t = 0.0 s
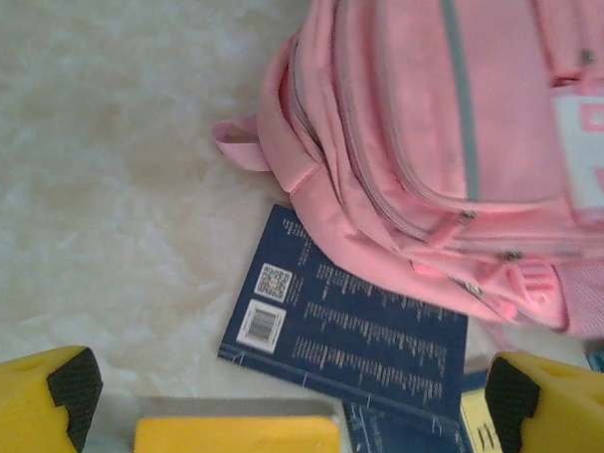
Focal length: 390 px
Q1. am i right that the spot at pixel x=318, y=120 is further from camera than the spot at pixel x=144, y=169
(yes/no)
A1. No.

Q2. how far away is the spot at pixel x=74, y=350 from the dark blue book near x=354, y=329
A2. 24.8 cm.

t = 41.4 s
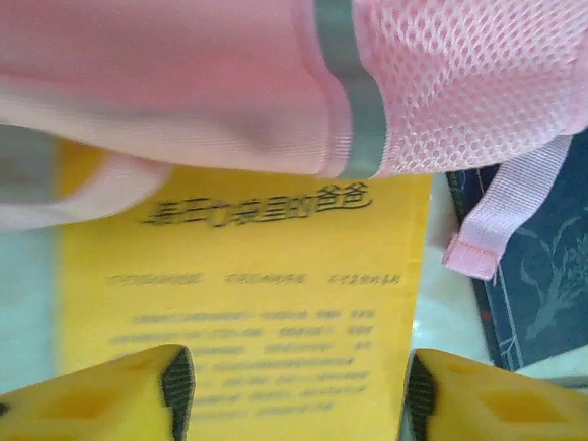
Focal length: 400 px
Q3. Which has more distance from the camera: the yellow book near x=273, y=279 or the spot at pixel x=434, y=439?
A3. The yellow book near x=273, y=279.

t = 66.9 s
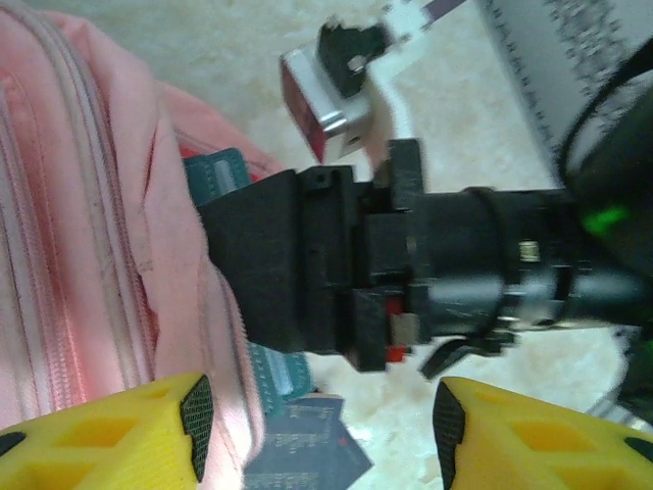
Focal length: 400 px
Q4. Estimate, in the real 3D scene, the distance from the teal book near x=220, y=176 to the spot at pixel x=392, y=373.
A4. 32.9 cm.

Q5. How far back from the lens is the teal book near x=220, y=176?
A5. 16.4 cm.

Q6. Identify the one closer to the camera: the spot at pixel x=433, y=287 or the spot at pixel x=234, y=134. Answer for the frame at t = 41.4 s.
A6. The spot at pixel x=234, y=134.

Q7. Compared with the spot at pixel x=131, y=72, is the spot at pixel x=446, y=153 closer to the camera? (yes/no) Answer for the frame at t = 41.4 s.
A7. No.

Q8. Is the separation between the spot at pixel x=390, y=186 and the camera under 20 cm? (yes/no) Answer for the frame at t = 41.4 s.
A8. Yes.

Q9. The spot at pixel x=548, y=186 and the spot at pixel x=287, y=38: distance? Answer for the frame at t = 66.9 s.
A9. 41.4 cm.

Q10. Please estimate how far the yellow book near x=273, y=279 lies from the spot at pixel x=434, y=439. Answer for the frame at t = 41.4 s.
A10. 8.8 cm.

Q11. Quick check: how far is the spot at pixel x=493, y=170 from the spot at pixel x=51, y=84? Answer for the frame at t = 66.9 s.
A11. 51.6 cm.

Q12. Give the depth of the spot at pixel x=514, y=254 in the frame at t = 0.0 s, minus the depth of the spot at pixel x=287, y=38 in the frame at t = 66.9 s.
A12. -13.2 cm.

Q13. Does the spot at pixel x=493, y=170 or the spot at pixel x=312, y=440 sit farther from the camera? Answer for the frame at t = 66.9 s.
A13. The spot at pixel x=493, y=170.

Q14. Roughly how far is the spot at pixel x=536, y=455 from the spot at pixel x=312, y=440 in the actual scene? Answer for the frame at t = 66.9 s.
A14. 33.6 cm.

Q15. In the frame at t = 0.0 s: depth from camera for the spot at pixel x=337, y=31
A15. 32.2 cm.

